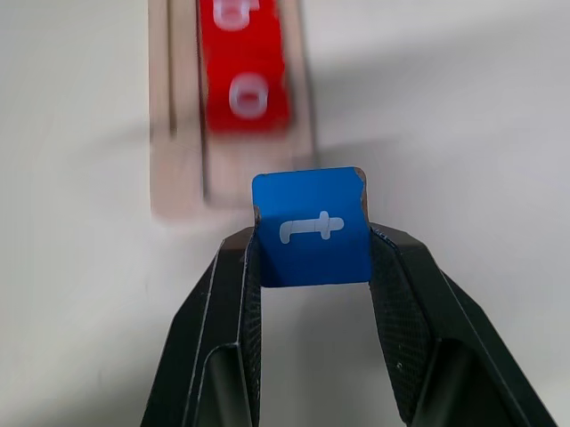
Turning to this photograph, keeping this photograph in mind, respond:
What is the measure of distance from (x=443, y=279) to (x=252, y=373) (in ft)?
0.135

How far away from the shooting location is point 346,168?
0.319 ft

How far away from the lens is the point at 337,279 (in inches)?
3.62

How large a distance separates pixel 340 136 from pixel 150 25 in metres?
0.099

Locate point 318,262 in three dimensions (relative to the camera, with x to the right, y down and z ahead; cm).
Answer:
(1.0, 1.3, 9.2)

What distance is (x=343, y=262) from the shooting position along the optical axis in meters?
0.092

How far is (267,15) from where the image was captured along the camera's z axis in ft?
0.464

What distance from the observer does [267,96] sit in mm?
137

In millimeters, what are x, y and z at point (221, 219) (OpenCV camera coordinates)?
(-24, 3, 141)

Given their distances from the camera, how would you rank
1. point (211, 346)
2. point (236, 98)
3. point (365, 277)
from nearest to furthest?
1. point (211, 346)
2. point (365, 277)
3. point (236, 98)

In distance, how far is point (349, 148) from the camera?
149 millimetres

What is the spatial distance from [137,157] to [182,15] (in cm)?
6.6

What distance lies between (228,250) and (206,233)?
0.064 m

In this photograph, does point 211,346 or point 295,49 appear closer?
point 211,346

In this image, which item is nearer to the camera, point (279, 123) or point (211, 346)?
point (211, 346)

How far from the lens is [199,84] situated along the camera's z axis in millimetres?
147

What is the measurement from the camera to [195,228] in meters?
0.141

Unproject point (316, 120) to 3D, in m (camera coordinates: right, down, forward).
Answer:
(0.015, -0.039, 0.150)

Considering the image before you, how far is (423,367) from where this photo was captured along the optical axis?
6.2 cm

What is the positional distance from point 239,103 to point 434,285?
3.97 inches

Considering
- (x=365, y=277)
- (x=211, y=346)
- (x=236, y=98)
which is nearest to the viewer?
(x=211, y=346)

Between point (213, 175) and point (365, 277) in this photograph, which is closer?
point (365, 277)

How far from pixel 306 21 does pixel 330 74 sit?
1.04 inches
